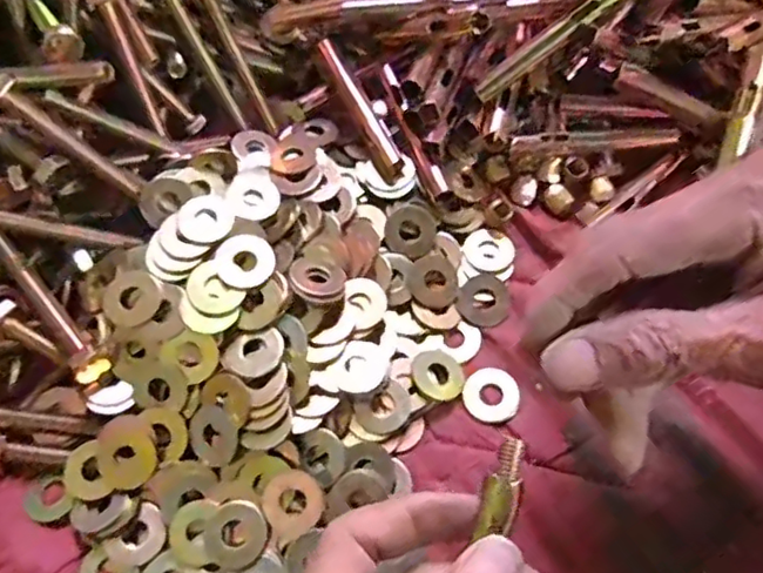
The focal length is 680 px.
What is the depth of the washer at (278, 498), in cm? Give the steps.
Edge pixels: (292, 469), (292, 538)
Actual span ≈ 2.7 cm
Apparent span = 538 - 469 = 69 px
Distance = focal length · actual span / apparent span = 680 · 2.7 / 69 = 26.6 cm
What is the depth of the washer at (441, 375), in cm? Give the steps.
Edge pixels: (411, 374), (464, 374)
Actual span ≈ 2.4 cm
Apparent span = 464 - 411 = 53 px
Distance = focal length · actual span / apparent span = 680 · 2.4 / 53 = 30.8 cm
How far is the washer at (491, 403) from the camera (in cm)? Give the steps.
Edge pixels: (461, 395), (520, 395)
Actual span ≈ 2.6 cm
Apparent span = 520 - 461 = 59 px
Distance = focal length · actual span / apparent span = 680 · 2.6 / 59 = 30.0 cm
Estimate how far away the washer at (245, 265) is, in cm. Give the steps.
Edge pixels: (214, 261), (276, 261)
Actual span ≈ 2.7 cm
Apparent span = 276 - 214 = 62 px
Distance = focal length · actual span / apparent span = 680 · 2.7 / 62 = 29.6 cm
